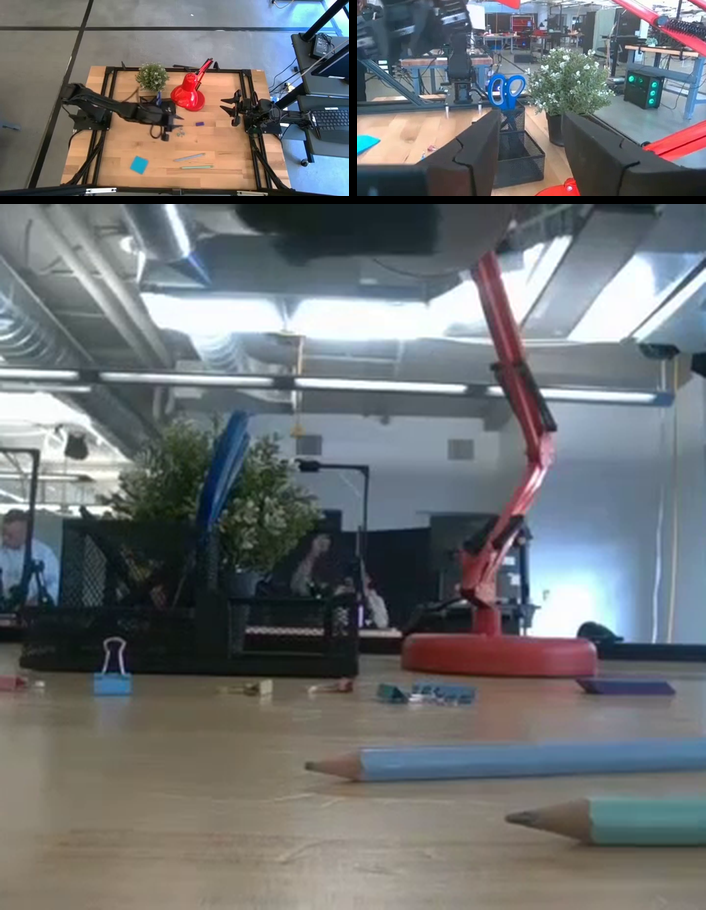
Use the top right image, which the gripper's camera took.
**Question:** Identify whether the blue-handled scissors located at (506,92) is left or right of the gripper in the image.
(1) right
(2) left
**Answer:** (2) left

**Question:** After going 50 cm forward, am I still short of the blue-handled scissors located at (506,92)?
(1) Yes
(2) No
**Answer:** (2) No

